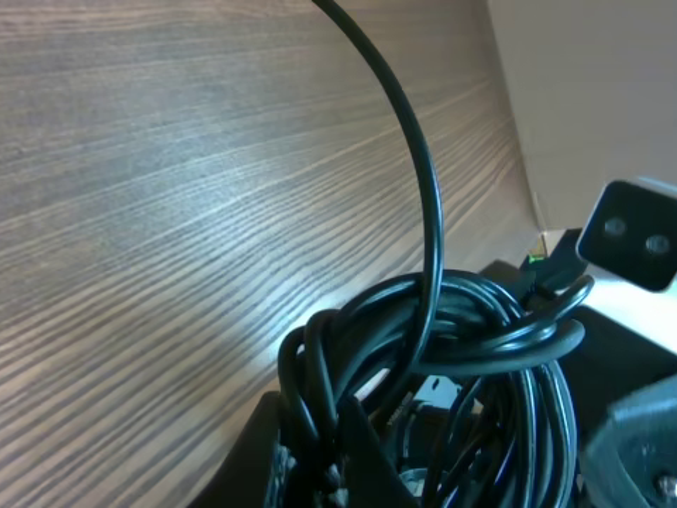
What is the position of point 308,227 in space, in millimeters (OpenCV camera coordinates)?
(-25, -21, 369)

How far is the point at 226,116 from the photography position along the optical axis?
314mm

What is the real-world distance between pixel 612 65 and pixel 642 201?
594 mm

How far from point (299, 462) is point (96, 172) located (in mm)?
220

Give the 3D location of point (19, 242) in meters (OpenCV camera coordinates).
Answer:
(-0.155, -0.006, 0.211)

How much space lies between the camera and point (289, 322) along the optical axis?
34.6cm

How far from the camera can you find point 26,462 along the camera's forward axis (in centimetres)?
20.6

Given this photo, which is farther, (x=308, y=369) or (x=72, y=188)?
(x=72, y=188)

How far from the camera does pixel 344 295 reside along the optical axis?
397 mm

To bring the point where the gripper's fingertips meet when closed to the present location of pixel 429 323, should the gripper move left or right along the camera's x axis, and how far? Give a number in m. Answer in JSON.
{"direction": "right", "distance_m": 0.026}

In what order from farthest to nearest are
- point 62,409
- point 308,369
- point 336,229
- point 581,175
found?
point 581,175, point 336,229, point 62,409, point 308,369

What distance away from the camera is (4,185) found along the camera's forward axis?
0.209 metres

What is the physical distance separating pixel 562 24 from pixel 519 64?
0.075 meters

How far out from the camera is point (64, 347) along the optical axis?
0.223 meters

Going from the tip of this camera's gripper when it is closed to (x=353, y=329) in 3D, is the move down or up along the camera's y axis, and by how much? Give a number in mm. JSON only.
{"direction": "up", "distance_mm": 18}

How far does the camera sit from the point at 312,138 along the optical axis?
38.0 cm

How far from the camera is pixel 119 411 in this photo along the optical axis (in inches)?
9.51

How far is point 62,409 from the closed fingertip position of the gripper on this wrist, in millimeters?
188

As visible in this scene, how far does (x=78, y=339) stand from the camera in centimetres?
22.9

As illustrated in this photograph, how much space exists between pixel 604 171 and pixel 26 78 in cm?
77.7

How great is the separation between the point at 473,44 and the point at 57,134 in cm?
59.8

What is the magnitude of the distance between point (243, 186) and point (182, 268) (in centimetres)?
7.6

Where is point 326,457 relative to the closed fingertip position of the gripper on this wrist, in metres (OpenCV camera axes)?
(0.004, 0.003, -0.012)

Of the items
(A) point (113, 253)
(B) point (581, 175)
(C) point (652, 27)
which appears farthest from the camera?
(B) point (581, 175)

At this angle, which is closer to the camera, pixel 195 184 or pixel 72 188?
pixel 72 188

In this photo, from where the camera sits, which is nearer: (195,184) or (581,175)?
(195,184)

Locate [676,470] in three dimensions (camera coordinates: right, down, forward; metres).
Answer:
(0.109, 0.070, 0.153)
